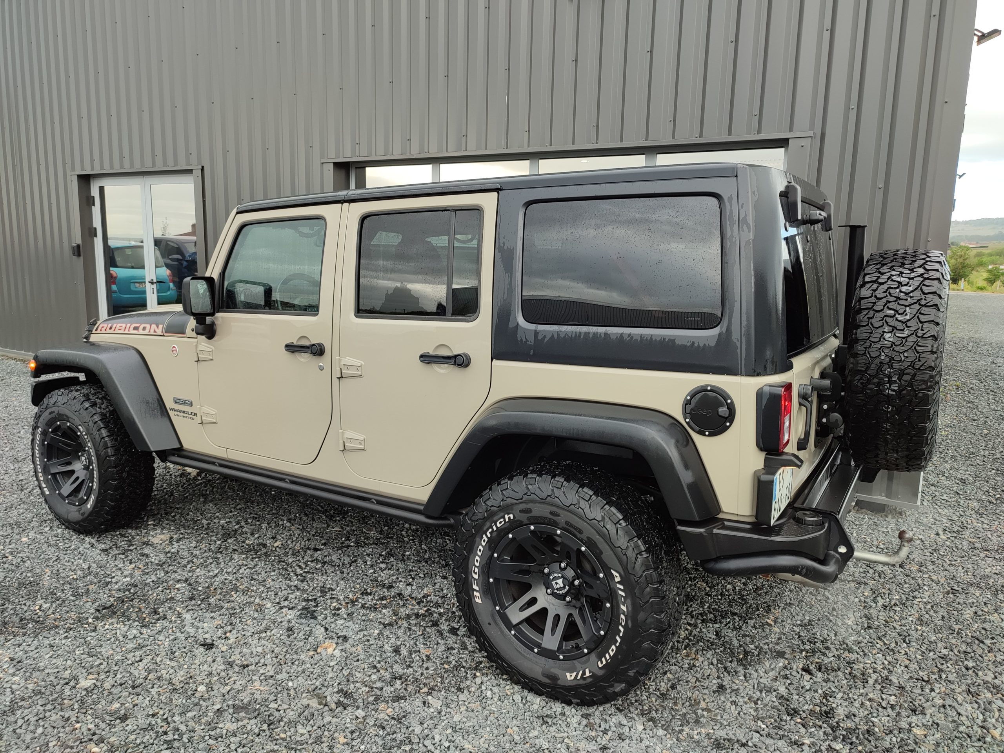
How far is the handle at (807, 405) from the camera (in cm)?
240.2
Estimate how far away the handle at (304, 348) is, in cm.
310.3
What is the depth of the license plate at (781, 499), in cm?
233.6
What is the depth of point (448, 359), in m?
2.694
